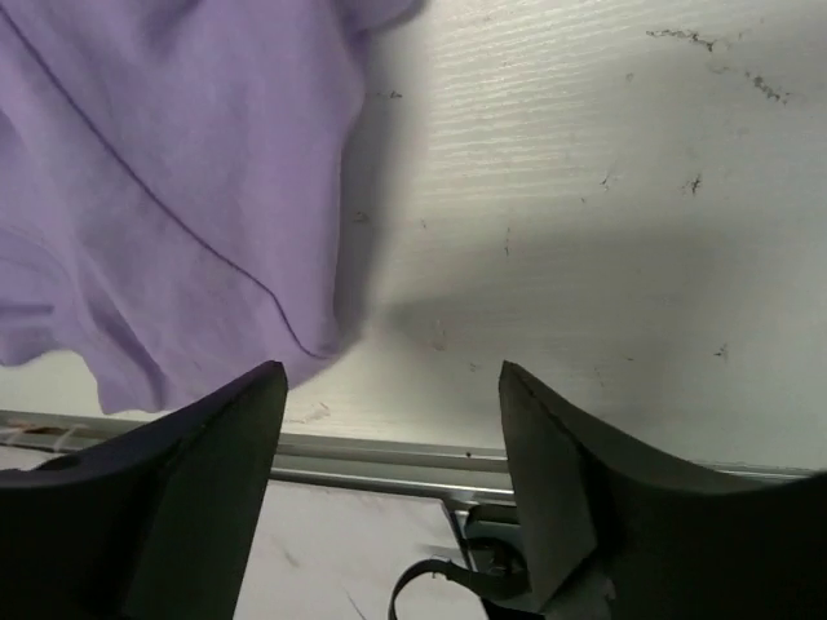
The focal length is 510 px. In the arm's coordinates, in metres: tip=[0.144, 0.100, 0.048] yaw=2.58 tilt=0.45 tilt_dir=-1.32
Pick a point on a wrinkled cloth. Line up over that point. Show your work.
Wrinkled cloth: pixel (173, 129)
Where the gripper would land: (432, 307)
Gap right in the picture ~ -0.084 m
Gap up in the picture ~ 0.057 m
Picture right, in the arm's axes = (cos(yaw), sin(yaw)) = (cos(2.58), sin(2.58)) = (-0.846, 0.533)
Picture up, in the arm's axes = (-sin(yaw), cos(yaw)) = (-0.533, -0.846)
Move = gap right * picture right + gap up * picture up = -0.084 * (-0.846, 0.533) + 0.057 * (-0.533, -0.846) = (0.041, -0.093) m
Goal = tip + move = (0.144, 0.100) + (0.041, -0.093) = (0.185, 0.007) m
Length of the move = sqrt(0.041**2 + (-0.093)**2) = 0.102 m
Lined up before moving (within 0.02 m)? 0.102 >= 0.02, so no
